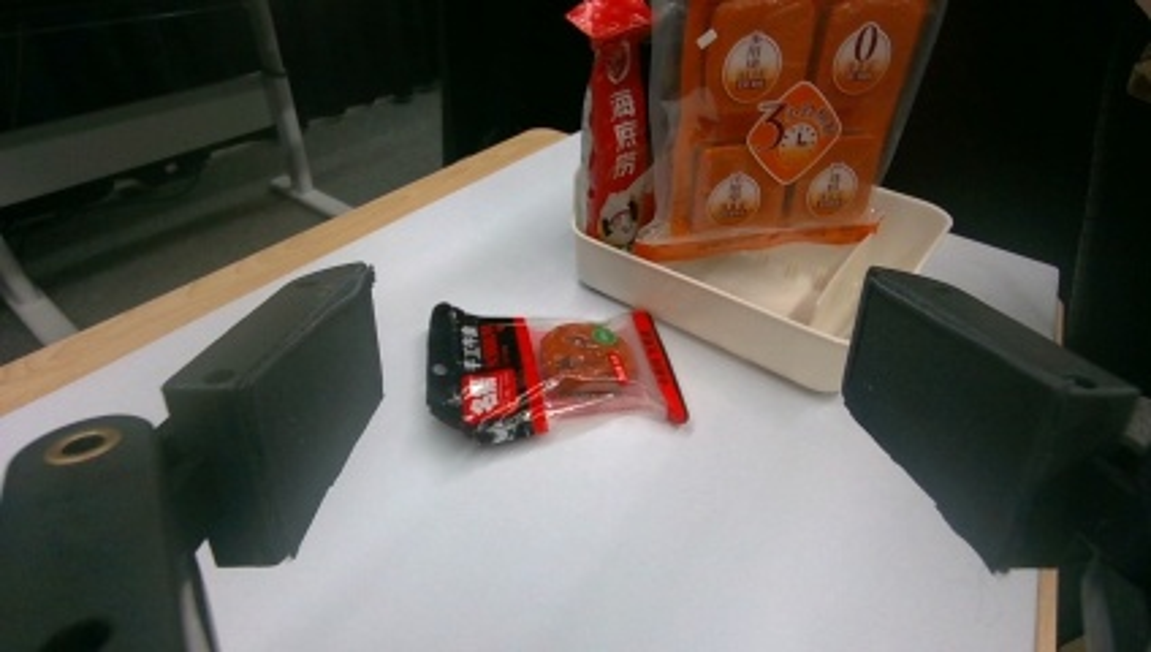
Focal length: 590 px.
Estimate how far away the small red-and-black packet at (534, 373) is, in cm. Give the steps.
Real span ~ 15.3 cm
Opposite edges: (427, 373), (674, 373)
Span in pixels = 674 - 427 = 247 px
Depth = focal length * real span / span in pixels = 590 * 15.3 / 247 = 36.5 cm
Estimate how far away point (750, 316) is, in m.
0.370
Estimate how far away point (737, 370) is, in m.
0.397
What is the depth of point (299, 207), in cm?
186.4
